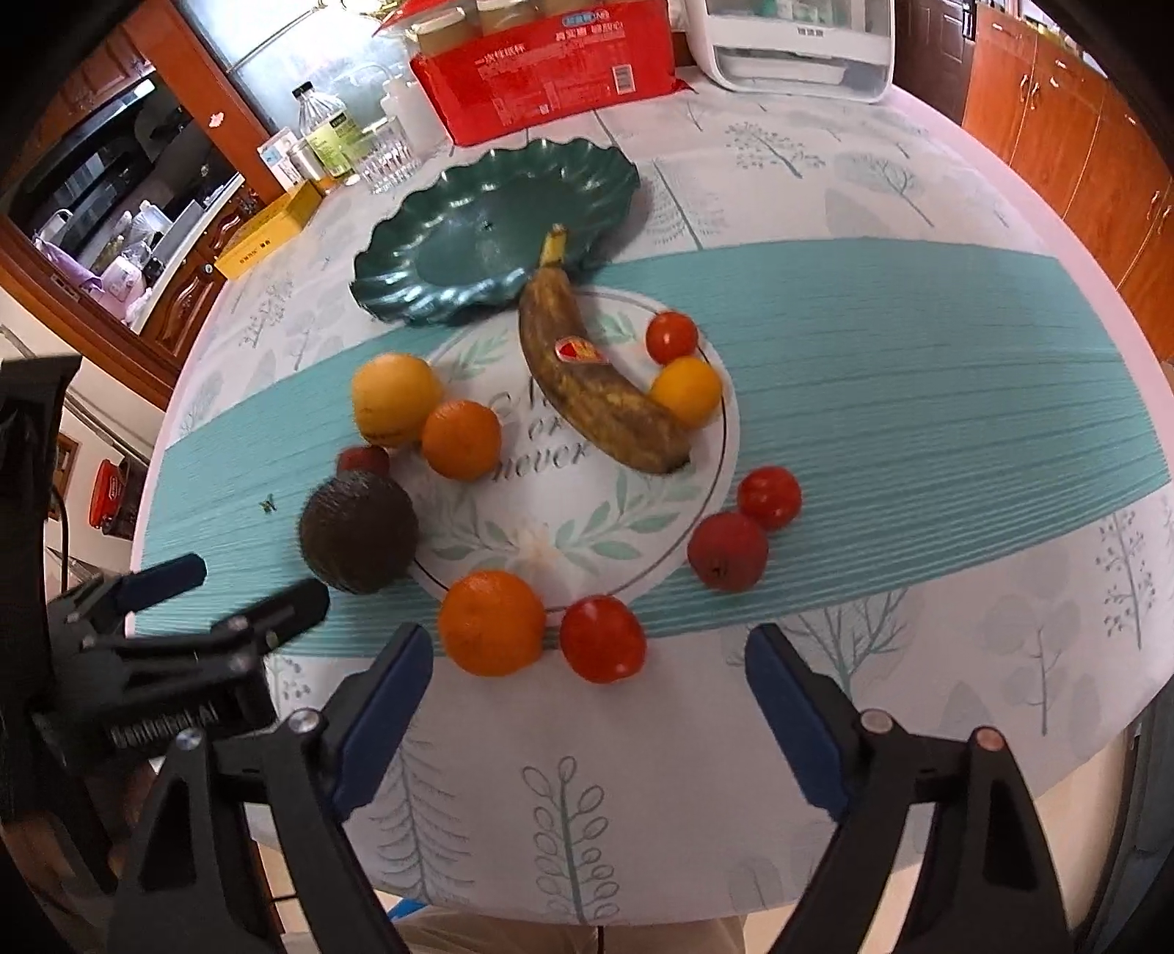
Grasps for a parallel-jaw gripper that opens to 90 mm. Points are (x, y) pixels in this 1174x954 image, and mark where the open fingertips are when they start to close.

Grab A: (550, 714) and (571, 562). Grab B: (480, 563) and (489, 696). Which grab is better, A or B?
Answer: B

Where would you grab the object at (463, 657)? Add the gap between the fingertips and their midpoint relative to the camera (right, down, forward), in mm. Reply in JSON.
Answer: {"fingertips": [[490, 699], [517, 555]], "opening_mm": 67, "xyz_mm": [-38, 54, 191]}

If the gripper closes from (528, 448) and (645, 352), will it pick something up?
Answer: Yes

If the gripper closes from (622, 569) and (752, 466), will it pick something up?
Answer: No

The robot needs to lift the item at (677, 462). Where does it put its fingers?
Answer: [[534, 420], [624, 357]]

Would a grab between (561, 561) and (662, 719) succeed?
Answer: Yes

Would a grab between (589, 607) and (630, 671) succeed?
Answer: No

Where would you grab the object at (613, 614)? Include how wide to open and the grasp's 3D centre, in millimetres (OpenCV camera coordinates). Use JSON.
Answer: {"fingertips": [[591, 704], [621, 576]], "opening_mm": 57, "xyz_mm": [8, 57, 182]}

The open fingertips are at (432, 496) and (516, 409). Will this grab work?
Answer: Yes

